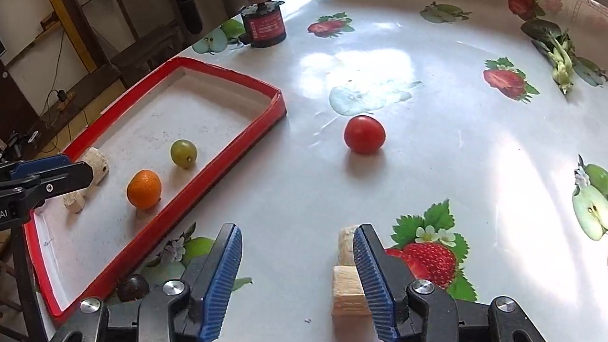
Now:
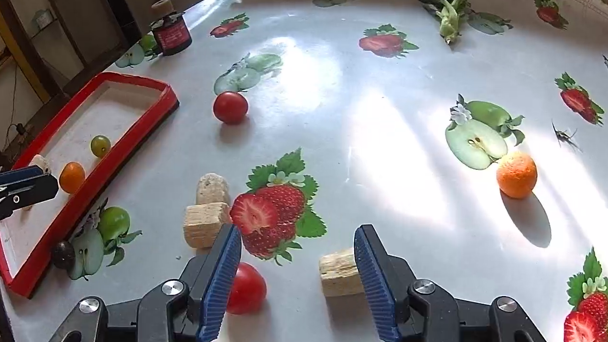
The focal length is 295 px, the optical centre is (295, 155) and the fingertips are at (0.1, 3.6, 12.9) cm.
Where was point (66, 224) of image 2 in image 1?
[138, 251]
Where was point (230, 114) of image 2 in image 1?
[365, 144]
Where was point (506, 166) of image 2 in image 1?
out of view
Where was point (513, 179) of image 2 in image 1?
out of view
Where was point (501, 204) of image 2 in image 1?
[607, 276]
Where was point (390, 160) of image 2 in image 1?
[531, 224]
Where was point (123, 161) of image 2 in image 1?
[216, 179]
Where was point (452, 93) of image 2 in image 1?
[574, 152]
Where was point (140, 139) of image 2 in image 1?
[240, 154]
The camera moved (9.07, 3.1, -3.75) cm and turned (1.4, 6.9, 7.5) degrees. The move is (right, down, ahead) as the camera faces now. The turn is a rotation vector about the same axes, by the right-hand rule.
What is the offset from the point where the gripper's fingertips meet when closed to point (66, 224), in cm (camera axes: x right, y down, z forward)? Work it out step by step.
Same point in image 1: (138, 251)
Lens distortion: large, but it mostly cancels out here
Corrected for the turn = (138, 251) rotated by (-1.4, -6.9, -7.5) degrees = (103, 290)
Disparity in y = 290 - 224 = 66 px
Pixels from centre = 290 - 155 = 135 px
Depth = (focal length × move down - pixels from centre × move ahead) / disparity = (295 × 3.1 - 135 × (-3.75)) / 66 = (914.5 - (-506.25)) / 66 = 1420.75 / 66 = 21.5 cm
Right of the camera ≈ -22.1 cm
Down from the camera ≈ 6.6 cm
From the fingertips = (right, down, depth) - fingertips = (-22.1, 6.6, 21.5) - (0.1, 3.6, 12.9) = (-22.2, 3.0, 8.6) cm
Between the fingers? no
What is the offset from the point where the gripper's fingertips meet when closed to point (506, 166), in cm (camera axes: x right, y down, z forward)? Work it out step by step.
Same point in image 1: out of view, so can't triangulate
Depth ≈ 17.4 cm
Right of the camera ≈ 15.4 cm
Down from the camera ≈ 0.8 cm
From the fingertips = (right, down, depth) - fingertips = (15.4, 0.8, 17.4) - (0.1, 3.6, 12.9) = (15.3, -2.8, 4.5) cm
Between the fingers? no
